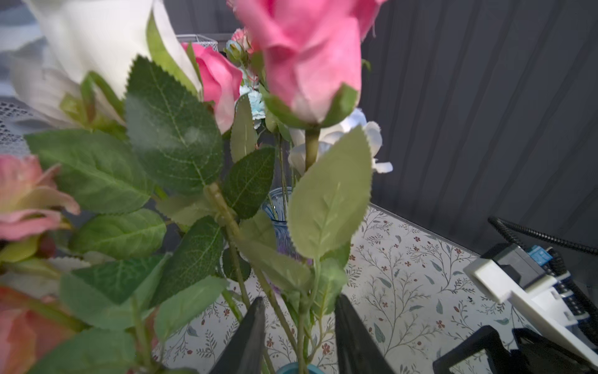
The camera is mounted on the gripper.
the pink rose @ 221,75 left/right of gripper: left
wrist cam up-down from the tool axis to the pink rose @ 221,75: 8.7 centimetres up
